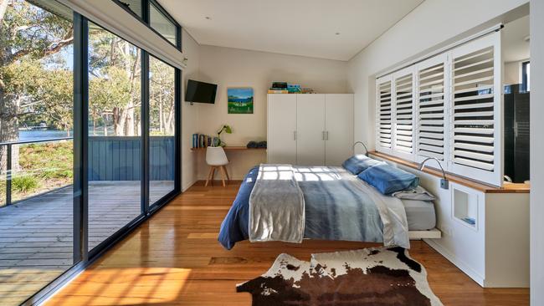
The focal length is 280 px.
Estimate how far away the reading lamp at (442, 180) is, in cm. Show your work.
Opposite edges: (420, 163), (448, 187)
Physical span ≈ 33.6 cm
Apparent span = √((448 - 420)² + (187 - 163)²) = 37 px
Distance = focal length × physical span / apparent span = 280 × 33.6 / 37 = 254.3 cm
